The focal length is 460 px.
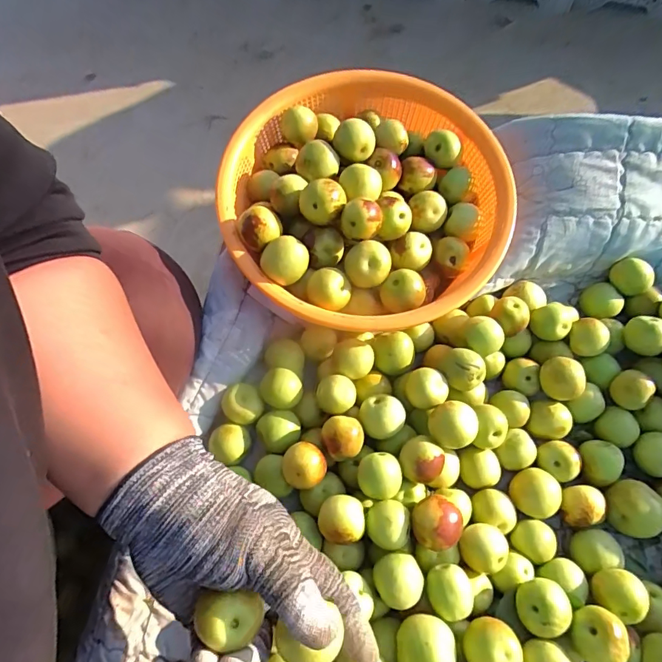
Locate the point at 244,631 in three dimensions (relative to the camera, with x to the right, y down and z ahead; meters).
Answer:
(-0.047, 0.162, 0.247)

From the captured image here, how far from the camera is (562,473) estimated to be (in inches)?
15.25

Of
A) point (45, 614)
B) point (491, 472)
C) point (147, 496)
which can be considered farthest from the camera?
point (491, 472)

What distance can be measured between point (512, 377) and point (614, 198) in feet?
0.640

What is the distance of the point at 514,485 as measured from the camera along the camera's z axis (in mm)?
384

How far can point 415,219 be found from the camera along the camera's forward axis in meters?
0.434

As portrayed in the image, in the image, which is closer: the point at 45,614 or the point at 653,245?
the point at 45,614

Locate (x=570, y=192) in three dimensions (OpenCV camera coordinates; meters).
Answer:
(0.227, -0.131, 0.434)

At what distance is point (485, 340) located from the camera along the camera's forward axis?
0.398 m

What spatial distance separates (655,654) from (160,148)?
144.0 cm

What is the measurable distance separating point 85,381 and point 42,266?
0.070 m

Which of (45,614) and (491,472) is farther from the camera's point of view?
(491,472)

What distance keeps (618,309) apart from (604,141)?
6.33 inches

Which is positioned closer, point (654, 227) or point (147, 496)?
point (147, 496)

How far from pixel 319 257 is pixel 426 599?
0.918ft

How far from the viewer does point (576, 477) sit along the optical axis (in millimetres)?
387

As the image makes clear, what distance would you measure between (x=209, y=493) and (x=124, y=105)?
136.3cm

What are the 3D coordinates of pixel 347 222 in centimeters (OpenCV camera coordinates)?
(1.4, -9.1, 38.5)

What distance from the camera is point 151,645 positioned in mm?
352

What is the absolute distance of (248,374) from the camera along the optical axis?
0.423 m

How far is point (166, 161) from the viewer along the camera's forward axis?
1327 mm

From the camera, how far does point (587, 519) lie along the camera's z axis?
0.368 metres

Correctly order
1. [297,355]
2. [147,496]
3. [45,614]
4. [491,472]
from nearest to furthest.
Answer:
[45,614] → [147,496] → [491,472] → [297,355]
